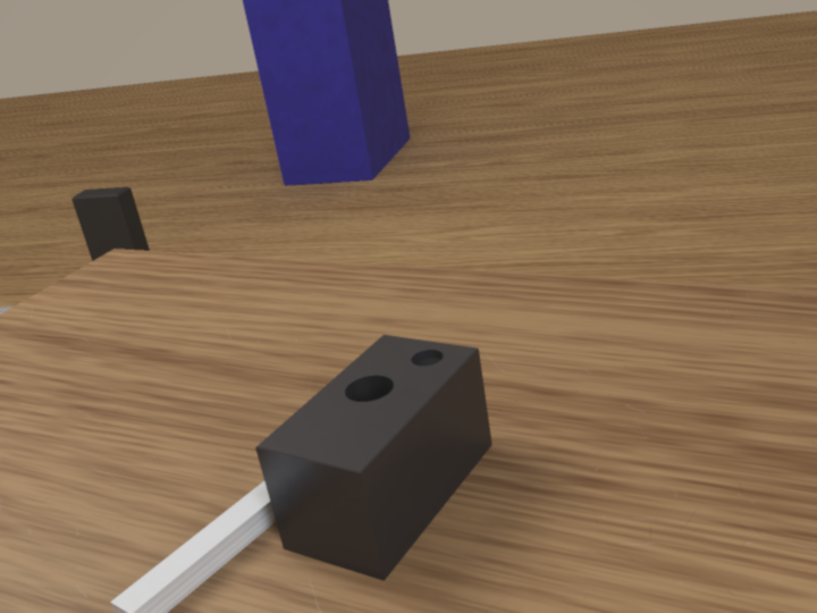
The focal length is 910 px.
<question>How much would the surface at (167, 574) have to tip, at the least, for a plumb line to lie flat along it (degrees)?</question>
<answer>89</answer>
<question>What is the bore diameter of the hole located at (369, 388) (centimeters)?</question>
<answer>2.1</answer>
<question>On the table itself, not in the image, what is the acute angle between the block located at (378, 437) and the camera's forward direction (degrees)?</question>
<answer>35</answer>
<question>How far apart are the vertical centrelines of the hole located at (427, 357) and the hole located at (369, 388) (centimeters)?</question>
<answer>3.1</answer>
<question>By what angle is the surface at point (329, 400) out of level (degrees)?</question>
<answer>0</answer>
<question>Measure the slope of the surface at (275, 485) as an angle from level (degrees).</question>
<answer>90</answer>
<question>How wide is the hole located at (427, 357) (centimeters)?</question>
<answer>1.4</answer>
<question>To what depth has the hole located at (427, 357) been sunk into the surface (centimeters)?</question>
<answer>0.4</answer>
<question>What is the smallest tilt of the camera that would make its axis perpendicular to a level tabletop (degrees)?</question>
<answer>65</answer>
